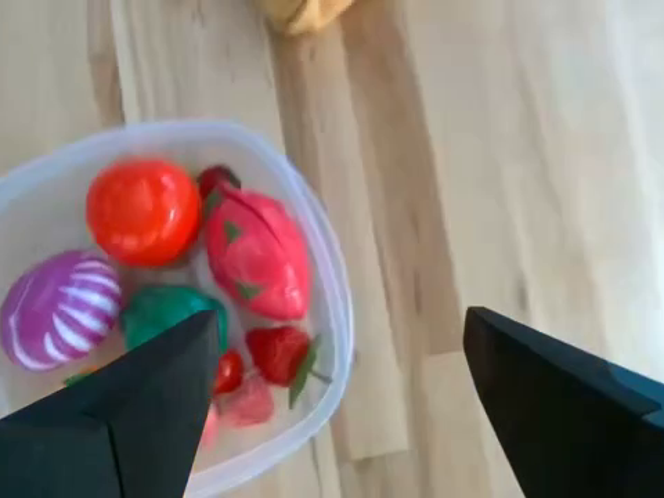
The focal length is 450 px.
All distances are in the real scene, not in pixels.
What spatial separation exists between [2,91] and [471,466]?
33.6 centimetres

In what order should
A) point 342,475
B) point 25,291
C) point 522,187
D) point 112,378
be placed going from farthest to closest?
1. point 522,187
2. point 342,475
3. point 25,291
4. point 112,378

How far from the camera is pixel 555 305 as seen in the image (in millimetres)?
279

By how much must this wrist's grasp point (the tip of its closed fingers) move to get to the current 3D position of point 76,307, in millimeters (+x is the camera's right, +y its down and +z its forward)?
(-113, 6, 75)

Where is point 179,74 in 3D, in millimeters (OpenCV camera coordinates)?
(-87, -99, 250)

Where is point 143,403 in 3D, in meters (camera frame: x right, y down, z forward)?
(-0.028, 0.023, 0.065)

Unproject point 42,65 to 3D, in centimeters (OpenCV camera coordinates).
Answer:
(-16.0, -10.1, 23.7)

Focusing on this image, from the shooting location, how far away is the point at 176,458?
78 millimetres

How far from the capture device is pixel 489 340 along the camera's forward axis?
0.095 meters

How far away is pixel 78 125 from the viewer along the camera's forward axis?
0.238 meters

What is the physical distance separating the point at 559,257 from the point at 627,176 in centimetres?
7.1

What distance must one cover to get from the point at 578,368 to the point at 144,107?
24.5 cm

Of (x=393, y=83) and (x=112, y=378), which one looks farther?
(x=393, y=83)

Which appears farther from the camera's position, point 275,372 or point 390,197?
point 390,197

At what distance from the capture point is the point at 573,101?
29.0cm

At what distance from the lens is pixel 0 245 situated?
22.7 centimetres

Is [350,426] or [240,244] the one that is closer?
[240,244]

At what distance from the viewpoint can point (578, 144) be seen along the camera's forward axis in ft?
0.948

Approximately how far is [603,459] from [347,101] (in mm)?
234

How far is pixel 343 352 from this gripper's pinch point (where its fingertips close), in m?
0.149

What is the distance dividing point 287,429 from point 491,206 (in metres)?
0.176

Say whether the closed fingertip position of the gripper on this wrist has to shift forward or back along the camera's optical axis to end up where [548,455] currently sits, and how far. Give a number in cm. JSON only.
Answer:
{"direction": "back", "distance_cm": 3.2}

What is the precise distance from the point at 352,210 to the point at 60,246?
16.1 cm

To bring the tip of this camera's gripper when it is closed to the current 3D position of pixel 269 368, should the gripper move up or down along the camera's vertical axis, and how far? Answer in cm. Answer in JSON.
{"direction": "down", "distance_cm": 3.8}

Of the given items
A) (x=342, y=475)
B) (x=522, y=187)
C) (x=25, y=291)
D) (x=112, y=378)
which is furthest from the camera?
(x=522, y=187)

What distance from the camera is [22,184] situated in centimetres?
23.1

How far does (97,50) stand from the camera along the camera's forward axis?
0.798 ft
